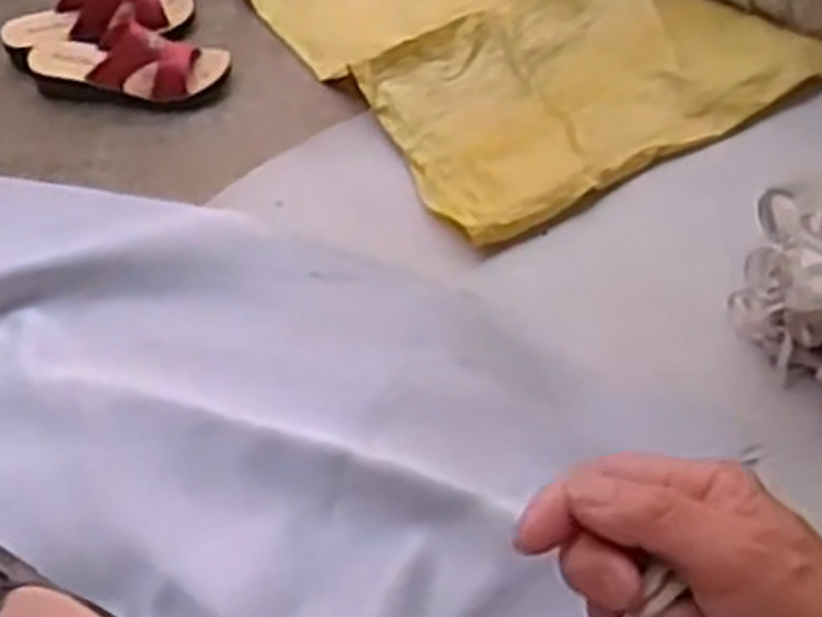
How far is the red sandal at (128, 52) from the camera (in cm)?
135.2
